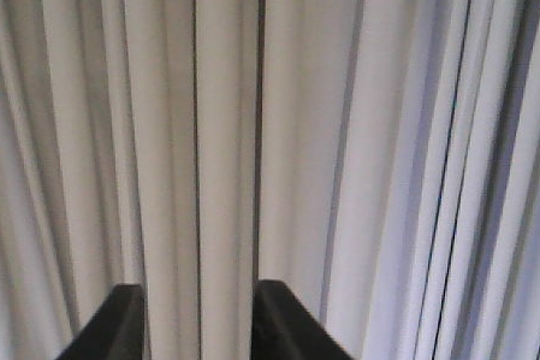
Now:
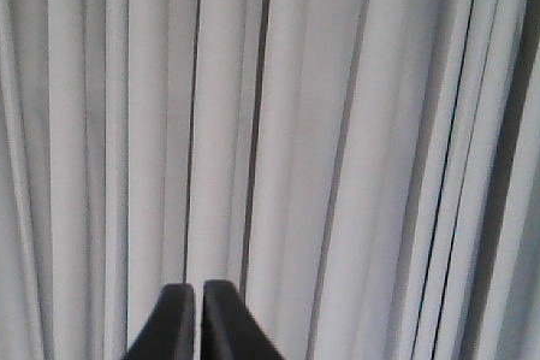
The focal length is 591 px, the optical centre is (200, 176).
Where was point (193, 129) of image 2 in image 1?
[197, 100]
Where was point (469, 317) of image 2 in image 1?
[477, 263]
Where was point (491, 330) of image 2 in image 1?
[498, 275]
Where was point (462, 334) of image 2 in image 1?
[470, 279]
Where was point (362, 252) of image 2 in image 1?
[370, 208]
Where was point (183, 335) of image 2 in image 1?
on the gripper
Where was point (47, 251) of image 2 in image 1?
[63, 224]
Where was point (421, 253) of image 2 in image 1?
[429, 206]
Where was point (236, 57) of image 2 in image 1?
[236, 26]
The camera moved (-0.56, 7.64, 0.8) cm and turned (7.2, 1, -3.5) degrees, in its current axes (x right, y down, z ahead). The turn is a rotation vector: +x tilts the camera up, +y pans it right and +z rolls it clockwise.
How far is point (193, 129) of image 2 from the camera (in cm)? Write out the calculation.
Match in image 1: (197, 100)
Lens distortion: small
Without the rotation = (197, 100) rotated by (-7.2, -1, 3.5) degrees = (189, 174)
Disparity in y = 174 − 129 = 45 px
Pixels from centre = 174 − 176 = -2 px
Depth = (focal length × move down − pixels from centre × move ahead) / disparity = (591 × 7.64 − (-2) × 0.8) / 45 = (4515.24 − (-1.6)) / 45 = 4516.84 / 45 = 100.4 cm
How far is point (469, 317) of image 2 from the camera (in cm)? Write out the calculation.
Match in image 1: (477, 263)
Lens distortion: small
Without the rotation = (477, 263) rotated by (-7.2, -1, 3.5) degrees = (464, 357)
Disparity in y = 357 − 317 = 40 px
Pixels from centre = 357 − 176 = 181 px
Depth = (focal length × move down − pixels from centre × move ahead) / disparity = (591 × 7.64 − 181 × 0.8) / 40 = (4515.24 − 144.8) / 40 = 4370.44 / 40 = 109.3 cm
